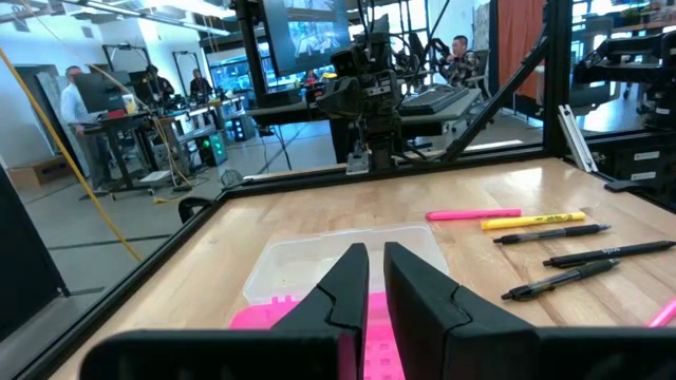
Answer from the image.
Q1. Splitting the image down the middle and listing items per half, on which half's list, right or left, does the yellow pen at (510,222) not appear?
A1. left

Q2. Moving sideways at a steady speed, the yellow pen at (510,222) would exit the picture slowest by heading which way, left or right?
A2. left

